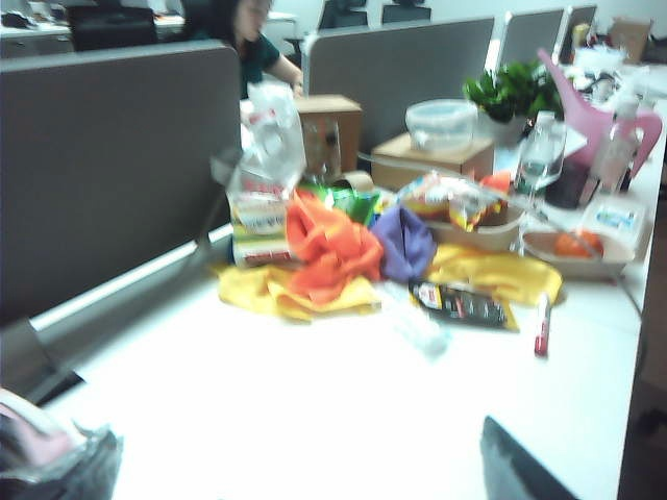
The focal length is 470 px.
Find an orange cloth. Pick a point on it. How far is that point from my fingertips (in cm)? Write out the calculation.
Where the fingertips would meet: pixel (296, 440), depth: about 9.5 cm
Orange cloth: pixel (339, 250), depth: about 74.0 cm
Forward = object depth - fingertip depth = 74.0 - 9.5 = 64.5 cm
Right of the fingertips: about 0.4 cm
Down from the fingertips: about -3.9 cm
Total distance = sqrt(forward^2 + right^2 + down^2) = sqrt(64.5^2 + 0.4^2 + (-3.9)^2) = 64.6 cm
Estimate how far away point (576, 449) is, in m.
0.522
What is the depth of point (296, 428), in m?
0.530
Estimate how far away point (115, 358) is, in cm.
61.1
